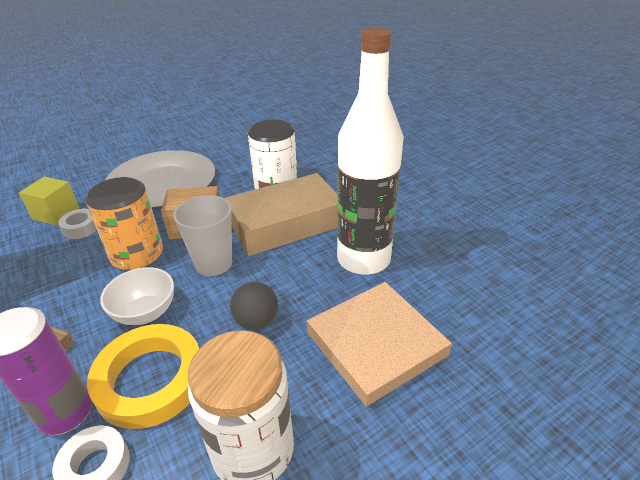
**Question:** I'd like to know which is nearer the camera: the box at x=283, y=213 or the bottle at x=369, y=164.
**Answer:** bottle

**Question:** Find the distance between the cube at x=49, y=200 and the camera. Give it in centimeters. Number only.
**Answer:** 70.9

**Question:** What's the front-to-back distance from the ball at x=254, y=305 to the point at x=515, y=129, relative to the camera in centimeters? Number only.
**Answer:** 43.6

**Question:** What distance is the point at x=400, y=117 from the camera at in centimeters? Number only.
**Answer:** 101.4

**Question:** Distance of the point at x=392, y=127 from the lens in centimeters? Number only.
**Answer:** 51.5

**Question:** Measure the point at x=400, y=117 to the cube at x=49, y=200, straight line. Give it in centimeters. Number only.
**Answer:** 69.3

